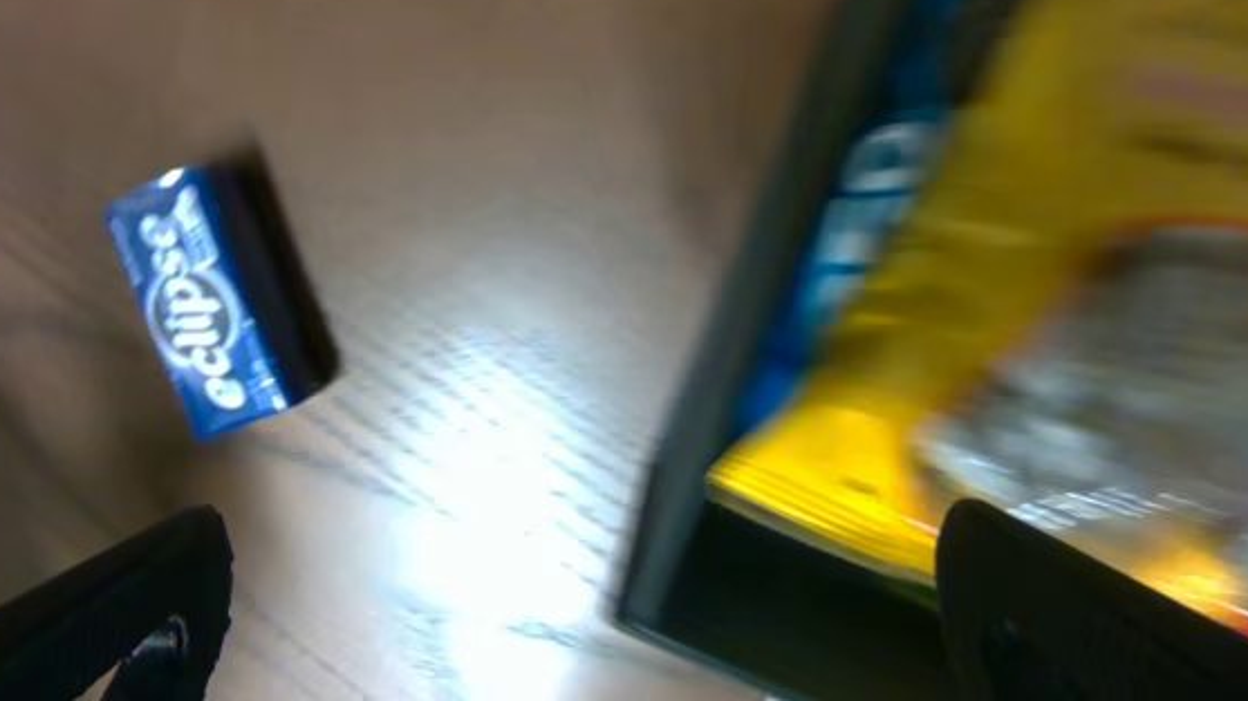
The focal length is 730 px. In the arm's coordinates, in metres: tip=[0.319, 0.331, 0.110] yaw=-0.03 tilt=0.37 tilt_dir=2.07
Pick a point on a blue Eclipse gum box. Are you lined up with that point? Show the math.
Blue Eclipse gum box: pixel (243, 339)
Spot straight below the gripper: (653, 370)
Offset right in the picture ~ -0.117 m
Offset up in the picture ~ 0.008 m
Picture right, in the arm's axes = (cos(yaw), sin(yaw)) = (cos(-0.03), sin(-0.03)) = (1.000, -0.030)
Picture up, in the arm's axes = (-sin(yaw), cos(yaw)) = (0.030, 1.000)
Move = offset right * picture right + offset up * picture up = -0.117 * (1.000, -0.030) + 0.008 * (0.030, 1.000) = (-0.117, 0.012) m
New position = tip + move = (0.319, 0.331) + (-0.117, 0.012) = (0.202, 0.343) m
Distance to move = sqrt((-0.117)**2 + 0.012**2) = 0.118 m
Lined up (within 0.02 m)? 0.118 >= 0.02, so no
